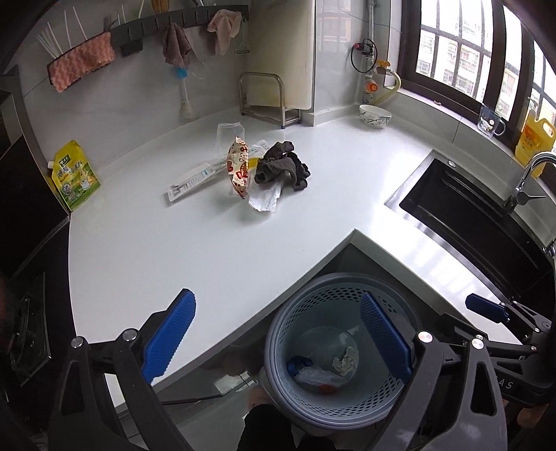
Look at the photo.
[request] How far away from the viewer does the spot at pixel (x=360, y=251) sit?
[reply] 35.4 cm.
[request] How far does the spot at pixel (x=442, y=298) lie from the point of view of this shot?
[reply] 23.9 cm.
[request] Which of the spot at pixel (x=387, y=84) and the spot at pixel (x=374, y=284) is at the greater distance from the camera?
[reply] The spot at pixel (x=387, y=84).
[request] What's the depth of the spot at pixel (x=448, y=235) in this frame?
[reply] 55.8 cm.
